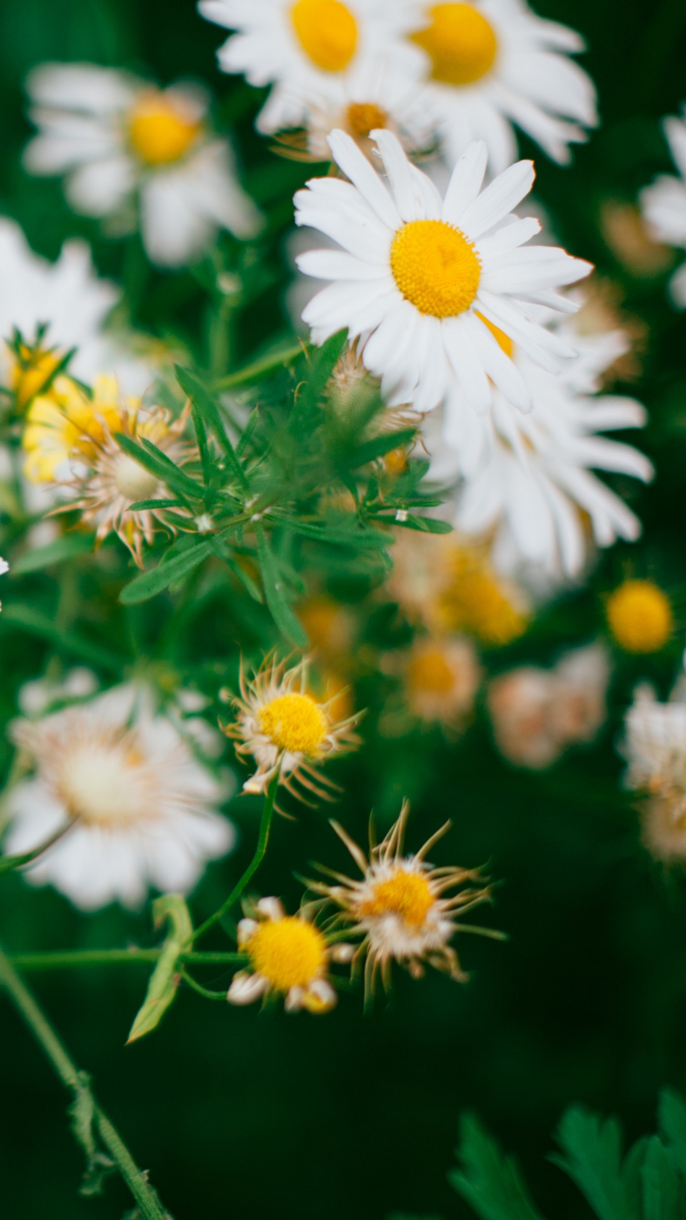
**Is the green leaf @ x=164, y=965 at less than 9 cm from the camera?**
nope

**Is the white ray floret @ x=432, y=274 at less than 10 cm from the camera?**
nope

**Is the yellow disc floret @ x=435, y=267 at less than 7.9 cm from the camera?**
nope

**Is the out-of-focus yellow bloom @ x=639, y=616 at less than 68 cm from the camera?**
yep

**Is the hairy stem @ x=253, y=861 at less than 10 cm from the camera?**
nope

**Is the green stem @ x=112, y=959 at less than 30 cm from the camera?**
yep

